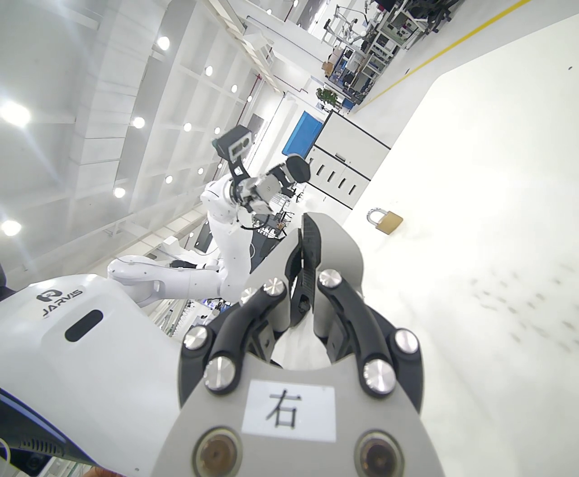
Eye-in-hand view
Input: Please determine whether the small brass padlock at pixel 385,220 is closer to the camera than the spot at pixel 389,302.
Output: no
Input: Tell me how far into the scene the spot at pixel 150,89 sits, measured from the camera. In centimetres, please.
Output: Roughly 336.2 cm.
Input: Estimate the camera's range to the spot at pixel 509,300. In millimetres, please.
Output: Around 187 mm.
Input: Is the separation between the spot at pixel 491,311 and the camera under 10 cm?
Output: no
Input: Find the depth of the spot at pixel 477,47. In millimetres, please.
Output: The spot at pixel 477,47 sits about 1874 mm away.
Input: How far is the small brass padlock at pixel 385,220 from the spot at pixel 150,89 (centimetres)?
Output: Estimated: 454.5 cm.
